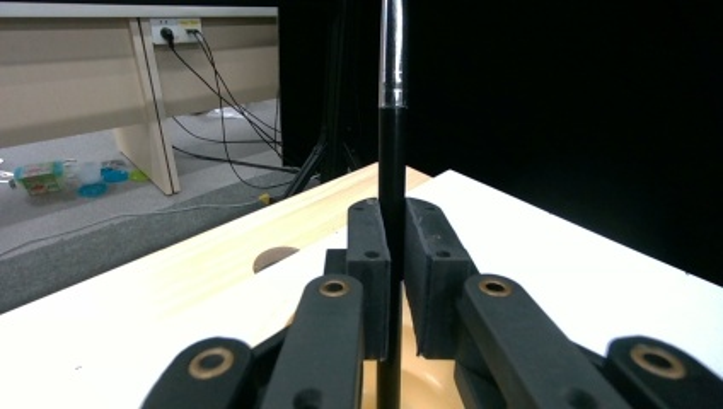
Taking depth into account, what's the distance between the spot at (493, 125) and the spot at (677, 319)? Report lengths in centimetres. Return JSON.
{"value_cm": 66.9}
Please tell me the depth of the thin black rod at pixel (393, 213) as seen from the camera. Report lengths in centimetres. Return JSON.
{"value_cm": 9.9}
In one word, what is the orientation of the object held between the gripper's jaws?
Upright
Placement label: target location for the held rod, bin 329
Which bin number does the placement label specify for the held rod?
The placement label specifies bin 329.
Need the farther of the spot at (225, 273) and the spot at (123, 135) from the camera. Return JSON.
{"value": "spot at (123, 135)"}
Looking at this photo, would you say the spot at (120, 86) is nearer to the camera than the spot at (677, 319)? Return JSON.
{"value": false}
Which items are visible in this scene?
Gripper, black and silver rod, tabletop, power outlet, cables, desk, black backdrop, items on the floor
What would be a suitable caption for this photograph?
A black robotic gripper holds a slender black rod with a silver section above a light-coloured tabletop.
